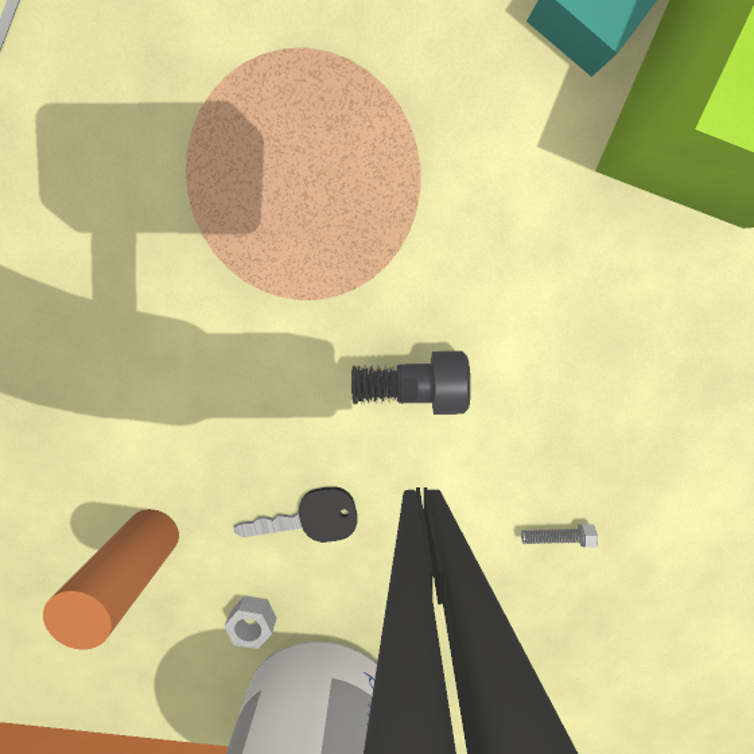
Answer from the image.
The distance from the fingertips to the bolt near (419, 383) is 5.7cm.
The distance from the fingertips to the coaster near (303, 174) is 12.5cm.
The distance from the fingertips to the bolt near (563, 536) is 10.8cm.
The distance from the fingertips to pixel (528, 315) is 9.7cm.
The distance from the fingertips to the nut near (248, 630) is 14.8cm.
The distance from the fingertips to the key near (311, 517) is 9.5cm.
